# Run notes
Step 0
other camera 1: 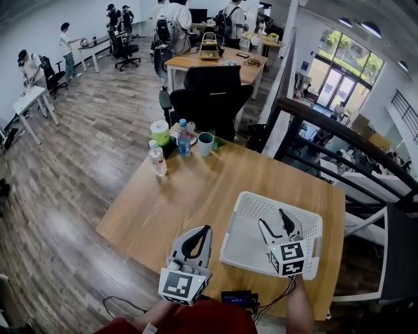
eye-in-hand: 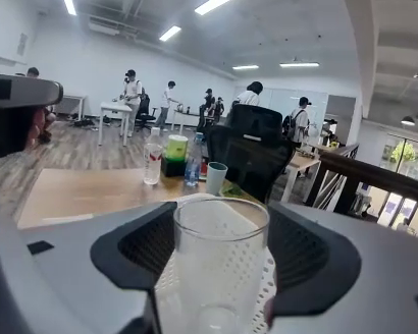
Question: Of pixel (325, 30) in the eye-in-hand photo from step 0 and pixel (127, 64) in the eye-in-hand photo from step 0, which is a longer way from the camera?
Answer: pixel (127, 64) in the eye-in-hand photo from step 0

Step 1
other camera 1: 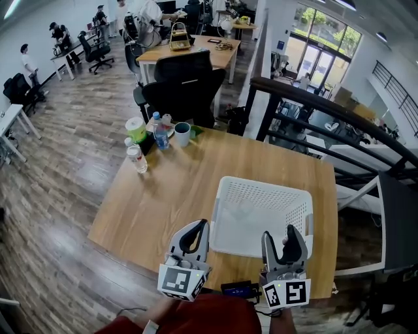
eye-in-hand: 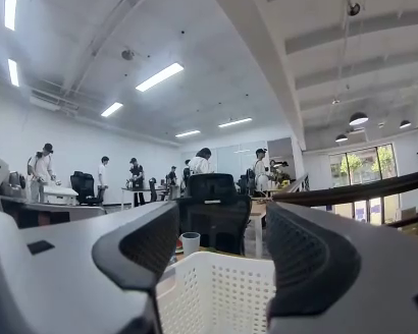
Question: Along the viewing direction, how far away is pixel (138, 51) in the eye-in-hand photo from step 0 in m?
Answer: 4.43 meters

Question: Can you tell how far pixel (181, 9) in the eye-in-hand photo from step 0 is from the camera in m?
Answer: 2.80 meters

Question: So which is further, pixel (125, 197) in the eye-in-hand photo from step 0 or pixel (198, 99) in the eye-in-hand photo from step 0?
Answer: pixel (198, 99) in the eye-in-hand photo from step 0

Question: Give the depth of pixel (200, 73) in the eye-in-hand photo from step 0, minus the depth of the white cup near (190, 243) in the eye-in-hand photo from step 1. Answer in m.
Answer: 5.05 meters

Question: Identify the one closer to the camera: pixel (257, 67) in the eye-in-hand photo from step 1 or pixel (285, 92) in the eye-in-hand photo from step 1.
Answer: pixel (285, 92) in the eye-in-hand photo from step 1

